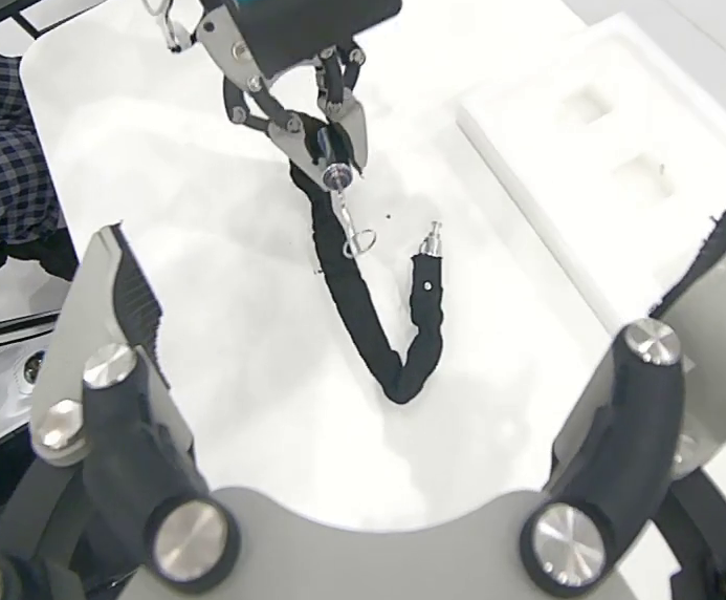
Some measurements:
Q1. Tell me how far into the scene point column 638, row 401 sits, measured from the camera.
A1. Approx. 0.075 m.

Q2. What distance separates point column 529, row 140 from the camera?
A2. Approx. 0.442 m.

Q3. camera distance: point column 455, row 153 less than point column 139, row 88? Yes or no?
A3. Yes.

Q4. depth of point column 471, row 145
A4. Approx. 0.488 m.

